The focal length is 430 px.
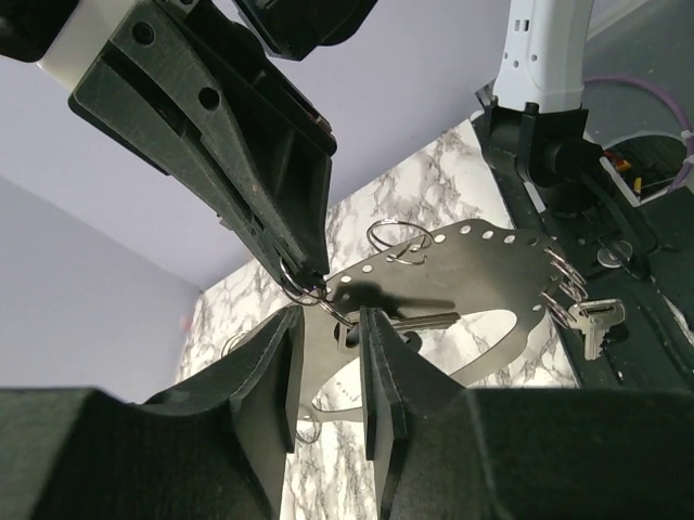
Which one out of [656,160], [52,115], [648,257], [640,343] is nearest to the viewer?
[640,343]

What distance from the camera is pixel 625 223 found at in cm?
40.2

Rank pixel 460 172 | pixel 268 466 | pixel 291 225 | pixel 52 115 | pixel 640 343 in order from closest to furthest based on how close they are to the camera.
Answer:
pixel 268 466 → pixel 291 225 → pixel 640 343 → pixel 460 172 → pixel 52 115

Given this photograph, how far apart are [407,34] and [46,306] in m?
0.74

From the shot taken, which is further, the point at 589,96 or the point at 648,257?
the point at 589,96

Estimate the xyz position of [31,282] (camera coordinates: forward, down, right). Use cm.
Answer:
(72.7, 2.9, -55.1)

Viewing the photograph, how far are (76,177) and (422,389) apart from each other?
2.919 feet

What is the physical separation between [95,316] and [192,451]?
86.9 cm

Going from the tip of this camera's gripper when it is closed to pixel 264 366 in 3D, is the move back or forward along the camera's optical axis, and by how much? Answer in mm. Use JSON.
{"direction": "back", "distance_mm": 53}

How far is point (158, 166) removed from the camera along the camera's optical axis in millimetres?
187

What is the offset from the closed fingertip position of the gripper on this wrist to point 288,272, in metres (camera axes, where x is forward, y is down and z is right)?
(0.009, -0.016, -0.016)

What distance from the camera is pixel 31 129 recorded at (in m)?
0.71

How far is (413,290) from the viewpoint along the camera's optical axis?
0.17 meters

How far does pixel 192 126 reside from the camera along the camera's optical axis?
0.559 ft

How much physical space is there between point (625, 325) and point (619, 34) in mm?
421

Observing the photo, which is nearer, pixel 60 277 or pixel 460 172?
pixel 460 172

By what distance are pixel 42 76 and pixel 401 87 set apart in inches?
21.84

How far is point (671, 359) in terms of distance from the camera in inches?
13.28

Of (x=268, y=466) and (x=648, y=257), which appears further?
(x=648, y=257)

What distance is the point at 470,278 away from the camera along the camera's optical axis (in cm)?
16.3

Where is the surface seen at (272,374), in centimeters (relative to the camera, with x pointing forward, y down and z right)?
(10.5, 2.7, -1.9)

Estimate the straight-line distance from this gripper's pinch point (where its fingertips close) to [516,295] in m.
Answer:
0.08

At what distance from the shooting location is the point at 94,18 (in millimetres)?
167

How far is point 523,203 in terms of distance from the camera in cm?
52.3

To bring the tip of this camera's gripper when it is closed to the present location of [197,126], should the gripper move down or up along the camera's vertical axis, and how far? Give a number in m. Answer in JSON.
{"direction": "up", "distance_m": 0.073}

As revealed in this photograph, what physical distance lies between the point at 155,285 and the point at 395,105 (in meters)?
0.63

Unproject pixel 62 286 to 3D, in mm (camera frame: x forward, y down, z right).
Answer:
(763, 39, -523)
